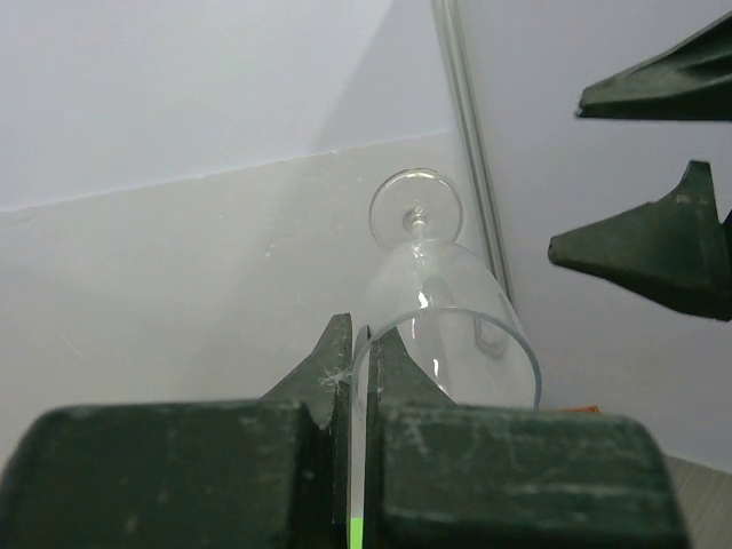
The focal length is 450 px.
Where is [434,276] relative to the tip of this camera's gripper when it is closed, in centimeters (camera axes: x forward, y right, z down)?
(0.2, 2.5, -1.7)

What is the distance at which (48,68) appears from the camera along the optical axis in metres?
0.482

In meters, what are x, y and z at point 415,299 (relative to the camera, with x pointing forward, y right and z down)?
(0.136, 0.015, 0.007)

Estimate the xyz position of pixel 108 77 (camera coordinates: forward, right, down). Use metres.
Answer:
(0.515, -0.300, -0.231)

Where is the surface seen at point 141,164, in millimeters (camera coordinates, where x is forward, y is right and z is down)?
(537, -272, -135)

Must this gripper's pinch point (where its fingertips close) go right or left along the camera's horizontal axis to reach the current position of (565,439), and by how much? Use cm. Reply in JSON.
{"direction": "right", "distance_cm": 1.7}

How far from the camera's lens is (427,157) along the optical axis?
2.634ft

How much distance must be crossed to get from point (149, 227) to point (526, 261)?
2.128ft

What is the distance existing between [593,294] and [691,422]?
9.65 inches

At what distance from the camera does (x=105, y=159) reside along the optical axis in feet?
1.691

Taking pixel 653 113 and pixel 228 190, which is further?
pixel 228 190

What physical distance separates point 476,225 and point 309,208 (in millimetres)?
365

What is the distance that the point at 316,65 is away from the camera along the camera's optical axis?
671 mm

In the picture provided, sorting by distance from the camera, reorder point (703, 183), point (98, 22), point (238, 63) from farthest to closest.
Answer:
point (238, 63) → point (98, 22) → point (703, 183)

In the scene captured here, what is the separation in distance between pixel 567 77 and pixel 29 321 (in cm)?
79.2

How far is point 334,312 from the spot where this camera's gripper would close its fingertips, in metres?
0.550

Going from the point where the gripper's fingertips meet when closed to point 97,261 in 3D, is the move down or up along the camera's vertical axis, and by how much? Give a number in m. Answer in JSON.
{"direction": "up", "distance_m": 0.034}

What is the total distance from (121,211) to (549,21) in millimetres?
673

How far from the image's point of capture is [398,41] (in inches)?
29.98

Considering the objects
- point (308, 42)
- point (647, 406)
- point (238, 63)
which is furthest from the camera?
point (647, 406)

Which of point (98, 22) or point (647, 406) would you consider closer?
point (98, 22)

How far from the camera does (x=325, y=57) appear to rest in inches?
26.77

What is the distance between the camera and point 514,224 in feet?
2.786

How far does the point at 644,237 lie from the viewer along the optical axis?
22.1 cm

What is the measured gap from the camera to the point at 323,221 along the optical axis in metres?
0.683

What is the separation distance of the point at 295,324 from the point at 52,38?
1.455 ft

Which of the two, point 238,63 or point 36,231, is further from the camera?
point 238,63
